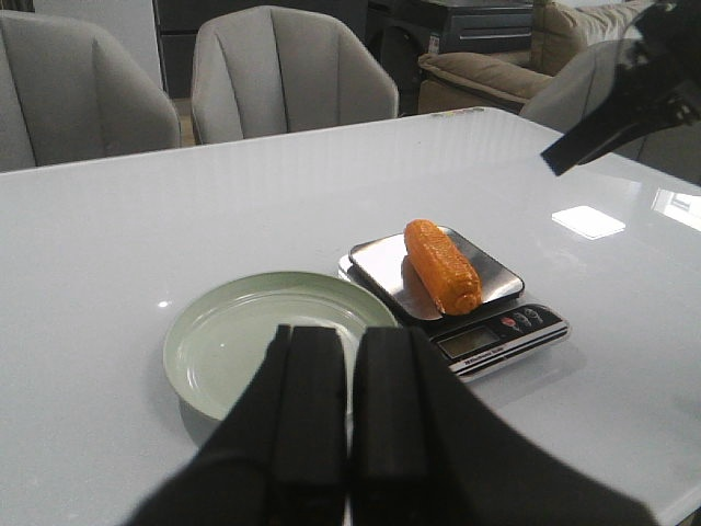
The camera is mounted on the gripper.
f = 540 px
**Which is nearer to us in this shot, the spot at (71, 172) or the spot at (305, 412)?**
The spot at (305, 412).

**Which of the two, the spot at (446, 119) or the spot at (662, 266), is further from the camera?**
The spot at (446, 119).

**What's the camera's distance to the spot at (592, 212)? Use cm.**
Approximately 75.7 centimetres.

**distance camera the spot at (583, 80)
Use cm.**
Approximately 110.4 centimetres.

